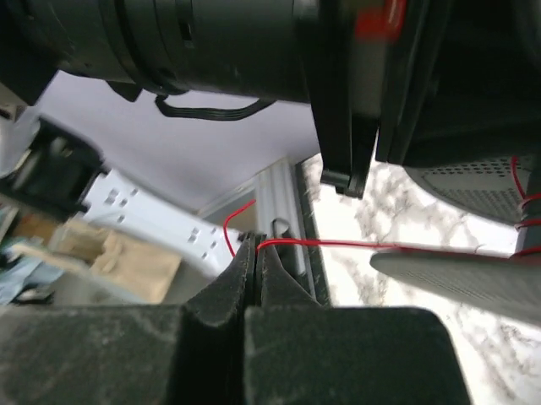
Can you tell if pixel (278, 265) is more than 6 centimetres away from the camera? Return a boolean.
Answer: True
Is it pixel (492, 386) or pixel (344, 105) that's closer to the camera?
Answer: Between pixel (492, 386) and pixel (344, 105), the one that comes first in depth is pixel (344, 105).
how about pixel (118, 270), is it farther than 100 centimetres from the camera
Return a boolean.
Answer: False
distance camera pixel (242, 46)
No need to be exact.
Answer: Measured from the camera, pixel (242, 46) is 9 centimetres away.
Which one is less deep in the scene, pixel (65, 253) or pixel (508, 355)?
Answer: Measured from the camera, the closer of pixel (65, 253) and pixel (508, 355) is pixel (508, 355).
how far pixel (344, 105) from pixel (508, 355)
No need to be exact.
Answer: From pixel (344, 105) to pixel (508, 355) it is 39 centimetres.
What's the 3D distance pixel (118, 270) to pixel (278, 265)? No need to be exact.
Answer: The 3D distance between pixel (118, 270) and pixel (278, 265) comes to 64 centimetres.
